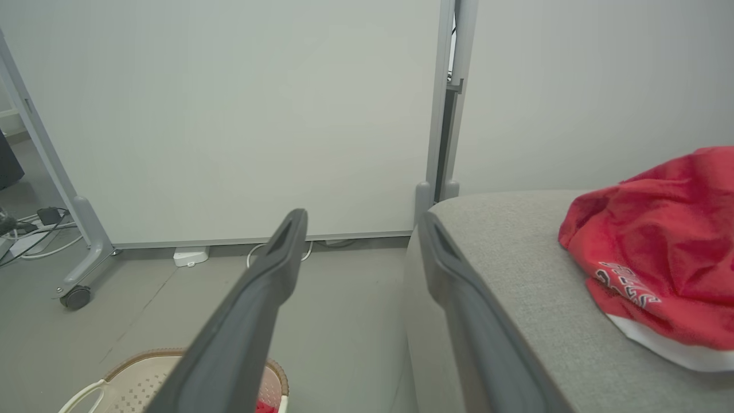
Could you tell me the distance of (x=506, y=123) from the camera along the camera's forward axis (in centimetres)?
69.6

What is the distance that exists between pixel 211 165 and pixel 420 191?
55.6cm

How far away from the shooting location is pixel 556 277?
0.278m

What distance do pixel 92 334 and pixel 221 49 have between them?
737 mm

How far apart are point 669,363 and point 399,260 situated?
67.2cm

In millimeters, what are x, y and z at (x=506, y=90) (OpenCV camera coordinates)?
(336, -269, 659)

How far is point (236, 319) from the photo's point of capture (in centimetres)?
6.4

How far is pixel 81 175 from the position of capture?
718 millimetres

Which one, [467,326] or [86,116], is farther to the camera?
[86,116]

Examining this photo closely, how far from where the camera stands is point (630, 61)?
62.9cm

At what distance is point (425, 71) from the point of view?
63.5 centimetres

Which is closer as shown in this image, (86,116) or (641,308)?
(641,308)

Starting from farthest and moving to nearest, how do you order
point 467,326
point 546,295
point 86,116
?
1. point 86,116
2. point 546,295
3. point 467,326

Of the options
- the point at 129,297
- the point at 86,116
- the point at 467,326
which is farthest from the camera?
the point at 129,297

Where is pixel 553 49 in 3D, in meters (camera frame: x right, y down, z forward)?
(0.425, -0.348, 0.614)

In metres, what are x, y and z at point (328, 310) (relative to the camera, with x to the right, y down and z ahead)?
(-0.093, 0.265, 0.699)

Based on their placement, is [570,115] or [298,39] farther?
[570,115]

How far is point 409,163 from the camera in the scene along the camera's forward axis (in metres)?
0.743

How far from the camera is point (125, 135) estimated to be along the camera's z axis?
2.207 ft

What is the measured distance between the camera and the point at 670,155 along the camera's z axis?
748mm

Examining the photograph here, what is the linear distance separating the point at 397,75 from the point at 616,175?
0.694 m

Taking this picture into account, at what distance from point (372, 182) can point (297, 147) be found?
0.711 ft

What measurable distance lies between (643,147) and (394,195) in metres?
0.697
